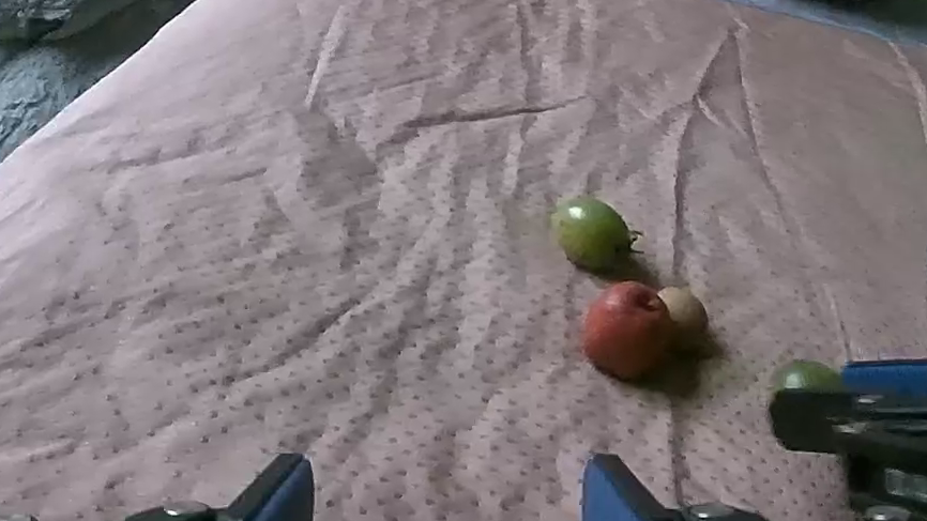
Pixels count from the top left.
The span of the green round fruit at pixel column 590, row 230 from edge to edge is 0.029 meters.
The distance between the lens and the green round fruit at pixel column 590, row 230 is 0.352 meters.
